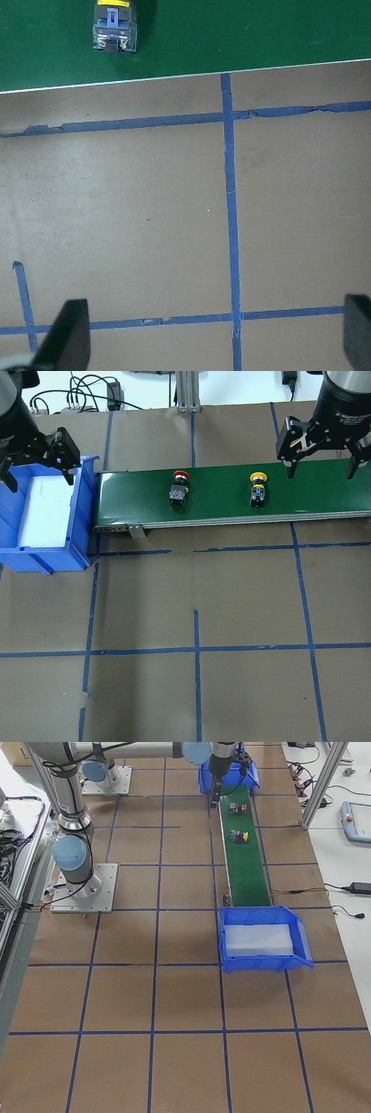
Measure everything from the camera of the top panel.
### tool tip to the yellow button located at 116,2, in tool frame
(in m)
That's 0.064 meters left, 0.157 meters up and 0.182 meters forward.

